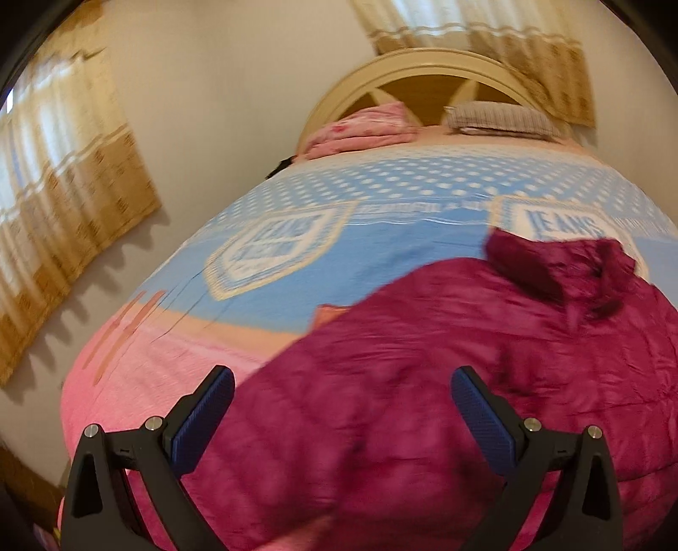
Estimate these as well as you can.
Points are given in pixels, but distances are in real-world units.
I'd like to know the distance between pixel (436,279) and pixel (400,240).
=> 14.2 cm
I'd like to know the distance between pixel (368,397) and pixel (291,98).
=> 198.4 cm
I'd like to know the distance between pixel (497,192) and pixel (229,247).
=> 62.9 cm
Judge whether pixel (436,279) lies more than 64 cm away from the camera.
=> no
What distance separates pixel (400,240) from the camera?
=> 39.6 cm
Which has the lower depth value, pixel (368,397) or pixel (295,282)?
=> pixel (368,397)
